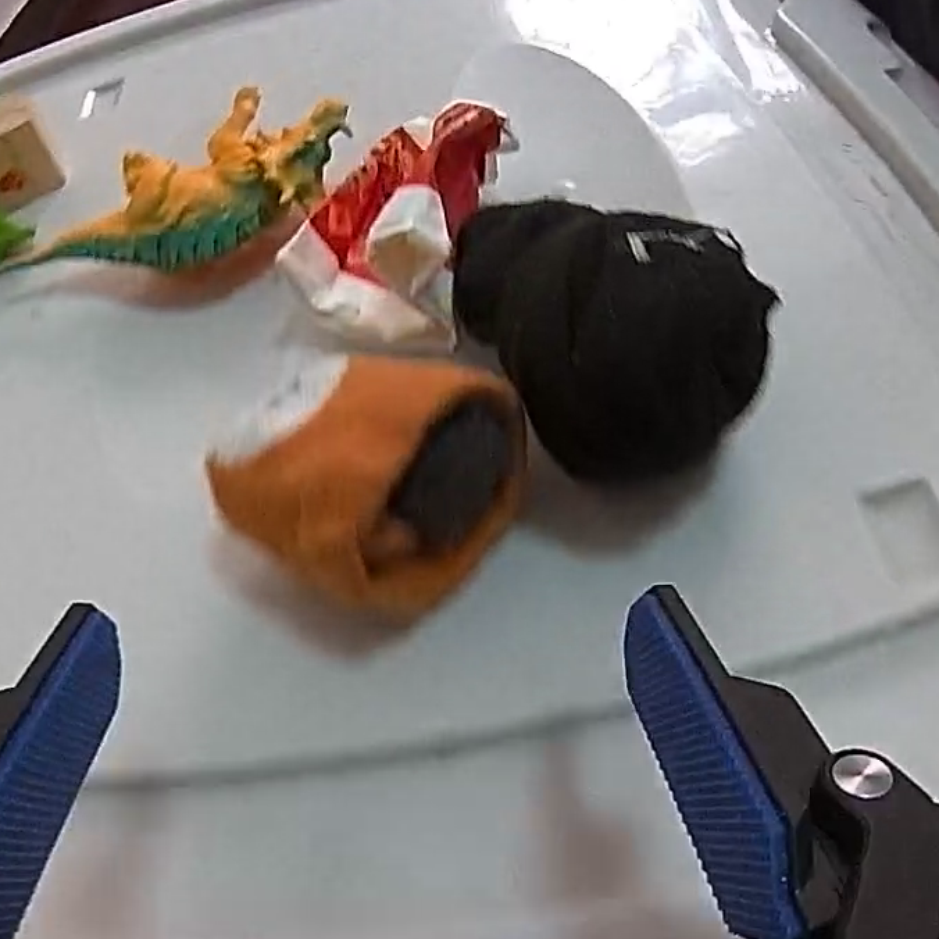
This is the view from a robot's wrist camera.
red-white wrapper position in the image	(393, 222)
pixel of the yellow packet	not found
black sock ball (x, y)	(611, 347)
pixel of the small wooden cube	(13, 153)
